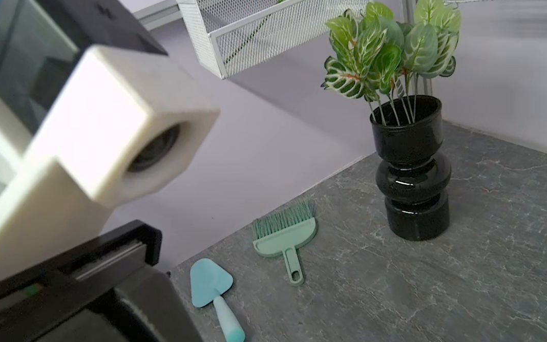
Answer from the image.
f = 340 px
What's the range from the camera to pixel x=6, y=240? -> 8.7 cm
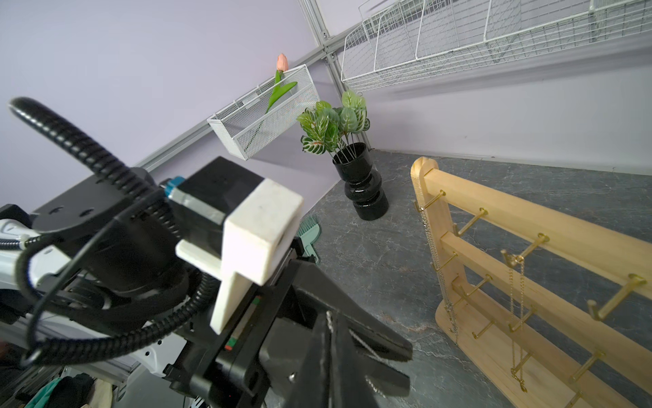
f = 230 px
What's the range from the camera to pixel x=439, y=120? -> 65.2 cm
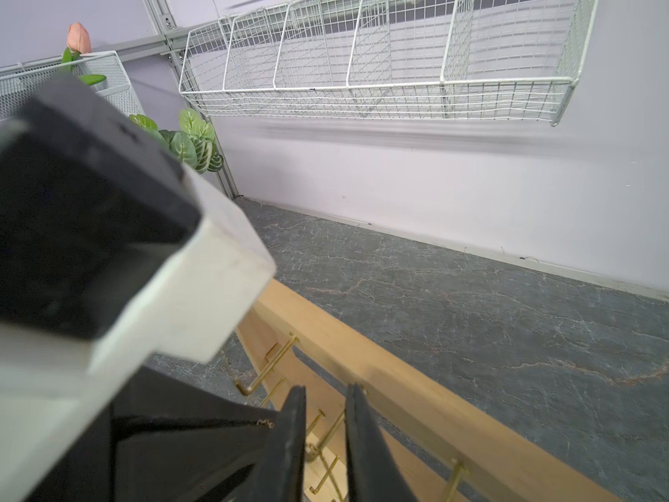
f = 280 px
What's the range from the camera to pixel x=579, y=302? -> 43.2 cm
